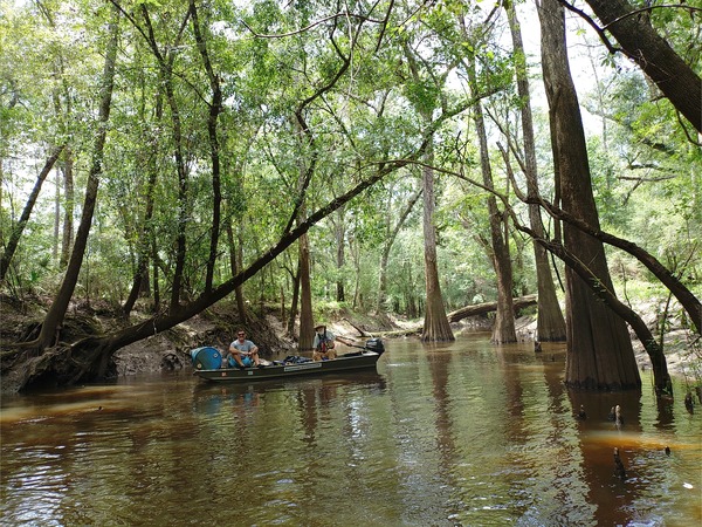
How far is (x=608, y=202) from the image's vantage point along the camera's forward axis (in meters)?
22.4

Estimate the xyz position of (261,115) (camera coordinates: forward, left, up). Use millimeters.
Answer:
(12961, 2227, 3683)

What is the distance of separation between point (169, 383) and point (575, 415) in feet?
35.4

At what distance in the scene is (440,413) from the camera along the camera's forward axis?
27.2ft

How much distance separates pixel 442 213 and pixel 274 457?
13.8 m

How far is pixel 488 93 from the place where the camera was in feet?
38.0

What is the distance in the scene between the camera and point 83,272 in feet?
58.6

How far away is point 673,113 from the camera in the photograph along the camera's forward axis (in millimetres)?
7668

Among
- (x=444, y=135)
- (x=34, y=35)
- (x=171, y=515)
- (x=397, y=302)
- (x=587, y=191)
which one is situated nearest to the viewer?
(x=171, y=515)

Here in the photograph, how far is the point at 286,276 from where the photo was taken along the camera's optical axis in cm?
2572

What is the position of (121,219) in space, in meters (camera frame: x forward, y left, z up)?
(15.61, 6.89, 1.31)

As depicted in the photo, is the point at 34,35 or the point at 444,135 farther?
the point at 34,35

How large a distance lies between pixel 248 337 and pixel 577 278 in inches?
580

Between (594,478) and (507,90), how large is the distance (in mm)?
9385

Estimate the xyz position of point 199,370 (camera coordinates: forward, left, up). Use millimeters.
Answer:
(13477, 3921, -2770)

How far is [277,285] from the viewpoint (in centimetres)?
2530

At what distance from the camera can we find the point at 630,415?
7.08m

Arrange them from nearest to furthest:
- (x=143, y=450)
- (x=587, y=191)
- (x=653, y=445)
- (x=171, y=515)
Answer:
(x=171, y=515) → (x=653, y=445) → (x=143, y=450) → (x=587, y=191)

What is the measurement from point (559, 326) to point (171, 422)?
13940mm

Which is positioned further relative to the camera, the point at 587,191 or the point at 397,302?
the point at 397,302

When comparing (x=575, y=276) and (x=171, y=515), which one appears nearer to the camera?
(x=171, y=515)

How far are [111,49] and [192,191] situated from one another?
3.93 m

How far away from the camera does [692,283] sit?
29.6 ft
